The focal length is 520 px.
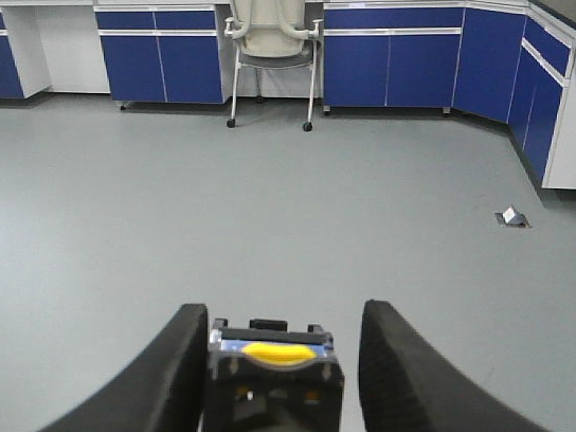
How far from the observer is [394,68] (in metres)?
3.197

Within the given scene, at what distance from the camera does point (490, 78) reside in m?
2.963

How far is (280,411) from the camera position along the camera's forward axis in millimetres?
105

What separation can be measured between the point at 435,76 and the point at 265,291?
201.7 cm

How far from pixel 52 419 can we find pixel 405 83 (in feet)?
8.736

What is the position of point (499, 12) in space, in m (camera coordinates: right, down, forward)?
(1.117, -1.081, 2.789)

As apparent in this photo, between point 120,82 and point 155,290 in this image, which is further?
point 120,82

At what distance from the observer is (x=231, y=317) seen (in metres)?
1.666

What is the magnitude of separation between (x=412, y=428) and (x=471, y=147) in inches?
117.69

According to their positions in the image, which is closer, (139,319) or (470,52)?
(139,319)

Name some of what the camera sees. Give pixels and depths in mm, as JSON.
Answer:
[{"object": "yellow-capped push-button switch", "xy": [272, 397], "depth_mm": 106}]

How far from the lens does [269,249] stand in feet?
6.678

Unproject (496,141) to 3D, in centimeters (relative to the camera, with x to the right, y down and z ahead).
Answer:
(115.9, -41.7, 293.8)

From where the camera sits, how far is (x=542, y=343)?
155.2 cm

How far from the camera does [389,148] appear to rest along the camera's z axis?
9.521 feet

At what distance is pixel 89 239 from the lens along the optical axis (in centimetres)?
214.4

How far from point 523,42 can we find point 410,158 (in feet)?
2.637

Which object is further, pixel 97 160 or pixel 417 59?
pixel 417 59
